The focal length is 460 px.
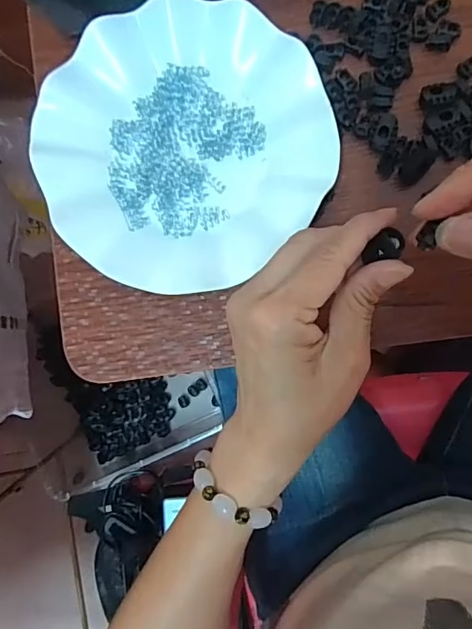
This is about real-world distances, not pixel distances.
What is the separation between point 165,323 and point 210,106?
14.7 centimetres

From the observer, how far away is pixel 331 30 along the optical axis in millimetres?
311

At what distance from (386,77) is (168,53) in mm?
142

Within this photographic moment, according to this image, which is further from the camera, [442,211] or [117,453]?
[117,453]

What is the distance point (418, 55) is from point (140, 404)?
674mm

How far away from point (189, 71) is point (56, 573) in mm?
860

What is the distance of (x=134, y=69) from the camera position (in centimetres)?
31.5

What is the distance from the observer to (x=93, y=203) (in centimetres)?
31.3

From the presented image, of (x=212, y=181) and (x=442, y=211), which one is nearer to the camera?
(x=442, y=211)

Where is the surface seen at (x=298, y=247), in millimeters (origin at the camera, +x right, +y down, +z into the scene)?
(31, -33, 228)

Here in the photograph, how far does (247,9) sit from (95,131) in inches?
4.86

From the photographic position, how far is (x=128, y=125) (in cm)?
31.9

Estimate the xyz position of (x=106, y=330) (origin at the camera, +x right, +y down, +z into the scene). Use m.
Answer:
(-0.087, 0.012, 0.322)

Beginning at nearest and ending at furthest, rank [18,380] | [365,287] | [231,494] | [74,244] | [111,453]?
[365,287]
[231,494]
[74,244]
[18,380]
[111,453]

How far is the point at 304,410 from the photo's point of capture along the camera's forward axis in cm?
21.8

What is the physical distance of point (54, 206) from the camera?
30.8 centimetres

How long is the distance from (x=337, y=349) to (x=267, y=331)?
40 millimetres

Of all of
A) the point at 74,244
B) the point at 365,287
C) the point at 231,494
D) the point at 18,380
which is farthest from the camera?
the point at 18,380

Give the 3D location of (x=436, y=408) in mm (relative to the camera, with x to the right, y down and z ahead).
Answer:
(219, 103, 484)

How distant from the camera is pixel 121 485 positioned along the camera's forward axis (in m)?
0.67

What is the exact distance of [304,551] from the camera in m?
0.39

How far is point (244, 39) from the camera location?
30.6cm

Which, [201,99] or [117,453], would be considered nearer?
[201,99]
